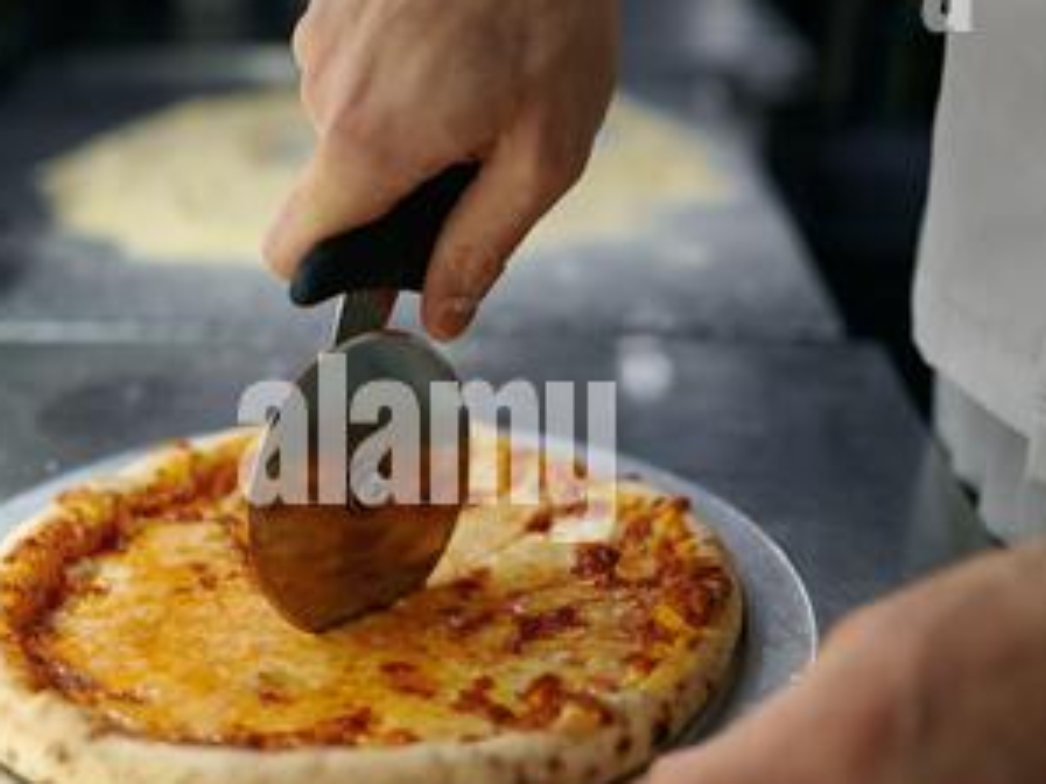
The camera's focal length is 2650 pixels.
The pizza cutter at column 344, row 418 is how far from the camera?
95.9 cm
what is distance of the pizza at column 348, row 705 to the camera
91.7 cm
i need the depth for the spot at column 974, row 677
74.6 cm
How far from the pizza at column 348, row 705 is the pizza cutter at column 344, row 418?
10.9 cm
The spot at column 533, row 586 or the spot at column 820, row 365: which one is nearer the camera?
The spot at column 533, row 586
